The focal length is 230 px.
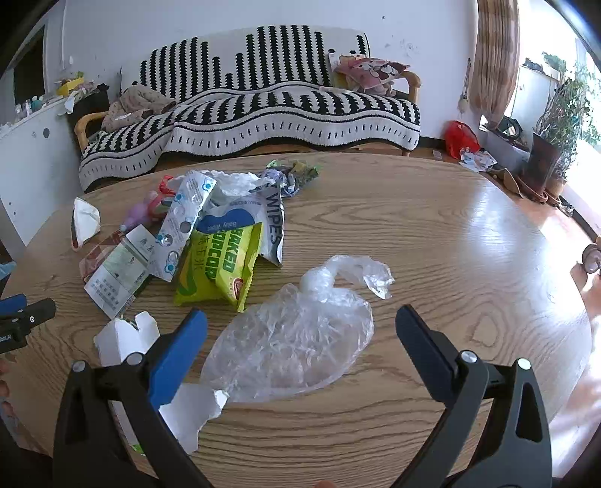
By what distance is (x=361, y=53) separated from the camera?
3.409 ft

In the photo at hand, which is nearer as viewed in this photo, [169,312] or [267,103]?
[169,312]

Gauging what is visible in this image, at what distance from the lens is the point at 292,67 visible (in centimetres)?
104.6

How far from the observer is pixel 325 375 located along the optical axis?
15.2 centimetres

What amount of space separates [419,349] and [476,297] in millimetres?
178

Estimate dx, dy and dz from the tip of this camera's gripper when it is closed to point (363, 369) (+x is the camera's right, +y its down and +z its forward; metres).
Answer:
(0.046, 0.058, 0.025)

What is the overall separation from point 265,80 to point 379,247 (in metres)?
1.27

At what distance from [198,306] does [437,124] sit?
229.6 centimetres

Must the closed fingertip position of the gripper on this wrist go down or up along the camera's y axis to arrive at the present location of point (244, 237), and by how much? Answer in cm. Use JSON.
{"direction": "up", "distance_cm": 4.4}

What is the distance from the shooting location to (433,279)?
0.700 feet

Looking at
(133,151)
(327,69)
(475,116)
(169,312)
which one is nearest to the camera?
(169,312)

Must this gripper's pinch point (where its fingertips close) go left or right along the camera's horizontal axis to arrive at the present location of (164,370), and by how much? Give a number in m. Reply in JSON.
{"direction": "left", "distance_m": 0.050}

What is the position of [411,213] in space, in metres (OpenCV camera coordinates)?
(0.153, -0.046, 0.294)

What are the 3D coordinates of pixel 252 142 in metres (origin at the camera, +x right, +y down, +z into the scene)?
(-0.192, -0.401, 0.815)

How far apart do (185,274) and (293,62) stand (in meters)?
1.39

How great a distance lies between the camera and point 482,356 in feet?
0.48

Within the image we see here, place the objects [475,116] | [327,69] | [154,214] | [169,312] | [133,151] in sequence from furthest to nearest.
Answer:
[475,116]
[327,69]
[133,151]
[154,214]
[169,312]

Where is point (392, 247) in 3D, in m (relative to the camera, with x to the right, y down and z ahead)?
(0.102, 0.002, 0.247)

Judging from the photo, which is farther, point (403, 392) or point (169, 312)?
point (169, 312)

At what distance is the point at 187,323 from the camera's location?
0.09 meters

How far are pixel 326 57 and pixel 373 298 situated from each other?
1.45 meters

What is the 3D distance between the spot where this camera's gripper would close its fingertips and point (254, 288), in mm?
92

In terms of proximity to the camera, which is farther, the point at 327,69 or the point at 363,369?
the point at 327,69

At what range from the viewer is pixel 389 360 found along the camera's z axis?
15.8 centimetres

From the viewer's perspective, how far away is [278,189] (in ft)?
0.75

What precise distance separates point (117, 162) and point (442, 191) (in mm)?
1142

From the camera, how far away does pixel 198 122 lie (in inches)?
28.76
